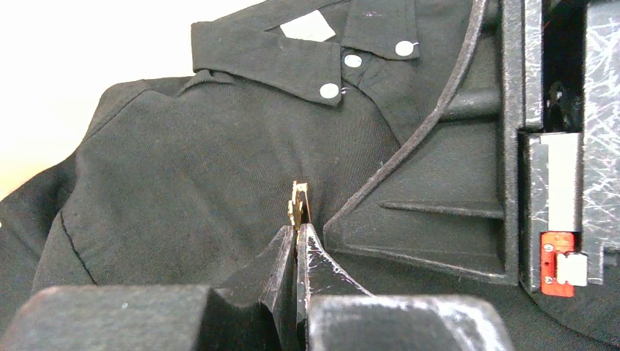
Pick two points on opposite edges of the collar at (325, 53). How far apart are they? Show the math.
Physical size ~ 15.5 cm
Opposite edges: (192, 53), (418, 53)
Size in the image = 418 - 192 = 226 px
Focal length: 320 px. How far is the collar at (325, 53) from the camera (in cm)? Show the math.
Distance from the camera = focal length * physical size / size in the image = 320 * 15.5 / 226 = 21.9 cm
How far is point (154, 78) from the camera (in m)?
0.211
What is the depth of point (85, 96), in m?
0.206
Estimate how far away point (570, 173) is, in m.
0.086
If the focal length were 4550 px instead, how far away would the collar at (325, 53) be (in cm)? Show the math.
Distance from the camera = focal length * physical size / size in the image = 4550 * 15.5 / 226 = 312.1 cm
